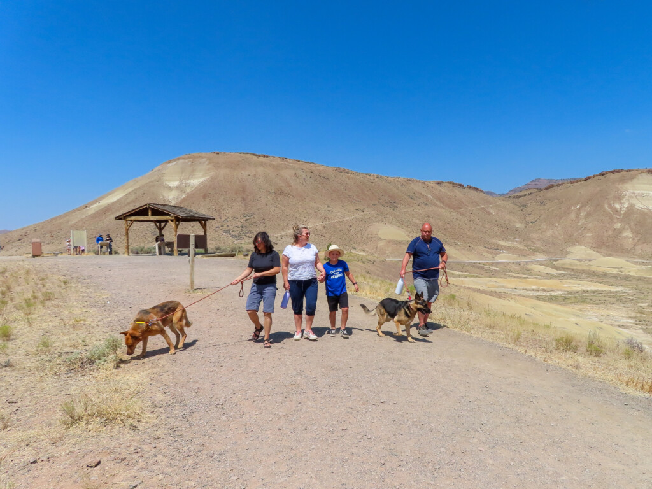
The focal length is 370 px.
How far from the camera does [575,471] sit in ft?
10.8

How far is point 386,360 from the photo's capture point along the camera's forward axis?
5.98 metres

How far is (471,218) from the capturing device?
78188 millimetres

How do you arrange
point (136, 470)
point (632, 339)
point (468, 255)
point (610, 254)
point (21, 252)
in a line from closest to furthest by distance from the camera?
point (136, 470), point (632, 339), point (21, 252), point (468, 255), point (610, 254)

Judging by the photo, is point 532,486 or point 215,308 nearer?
point 532,486

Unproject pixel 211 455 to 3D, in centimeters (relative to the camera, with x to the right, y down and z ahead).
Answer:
(-102, 187, 328)

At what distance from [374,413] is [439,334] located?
4351mm

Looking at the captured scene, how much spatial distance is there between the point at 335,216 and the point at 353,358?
188ft

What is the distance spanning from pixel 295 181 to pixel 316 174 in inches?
296

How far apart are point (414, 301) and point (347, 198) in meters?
66.6

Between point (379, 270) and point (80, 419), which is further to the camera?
point (379, 270)

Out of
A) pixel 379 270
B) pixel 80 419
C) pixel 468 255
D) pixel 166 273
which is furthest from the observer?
pixel 468 255

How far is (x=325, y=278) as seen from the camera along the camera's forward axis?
6.82 metres

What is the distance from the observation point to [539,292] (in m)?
26.9

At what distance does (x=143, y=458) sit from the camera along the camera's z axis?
126 inches

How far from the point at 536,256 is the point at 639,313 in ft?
139

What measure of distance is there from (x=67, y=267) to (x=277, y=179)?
190ft

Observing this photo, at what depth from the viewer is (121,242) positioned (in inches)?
1972

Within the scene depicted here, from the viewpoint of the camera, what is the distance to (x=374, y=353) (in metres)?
6.32

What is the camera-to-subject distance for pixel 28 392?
4461 millimetres

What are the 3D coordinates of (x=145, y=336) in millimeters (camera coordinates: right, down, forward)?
(-2883, 1470, 5902)

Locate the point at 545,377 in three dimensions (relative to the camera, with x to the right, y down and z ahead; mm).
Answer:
(3425, 2083, 5770)

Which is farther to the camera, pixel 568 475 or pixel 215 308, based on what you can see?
pixel 215 308
